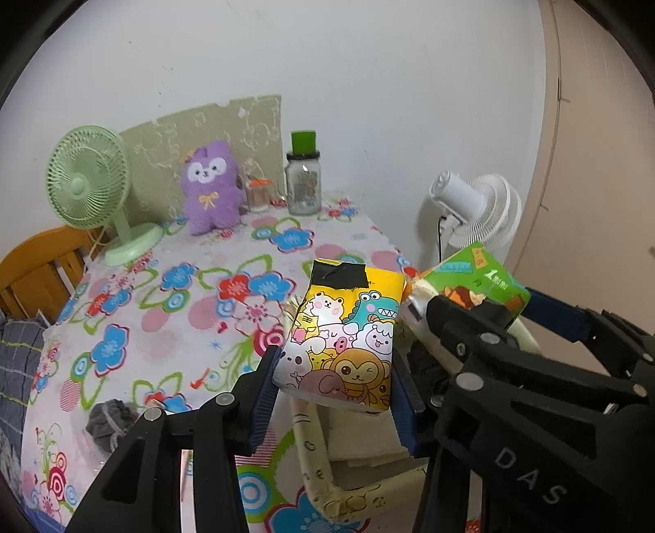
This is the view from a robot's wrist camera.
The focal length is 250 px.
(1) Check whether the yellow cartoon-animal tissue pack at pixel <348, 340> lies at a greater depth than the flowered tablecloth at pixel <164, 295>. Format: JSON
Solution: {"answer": false}
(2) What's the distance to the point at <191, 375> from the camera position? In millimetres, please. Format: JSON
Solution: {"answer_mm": 241}
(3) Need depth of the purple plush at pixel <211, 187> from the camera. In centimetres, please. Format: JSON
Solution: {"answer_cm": 46.0}
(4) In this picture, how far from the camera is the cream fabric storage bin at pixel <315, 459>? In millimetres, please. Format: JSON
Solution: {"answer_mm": 107}
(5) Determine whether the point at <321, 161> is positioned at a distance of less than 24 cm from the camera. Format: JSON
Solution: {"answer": false}
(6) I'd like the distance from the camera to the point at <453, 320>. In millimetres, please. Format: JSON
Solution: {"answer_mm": 97}
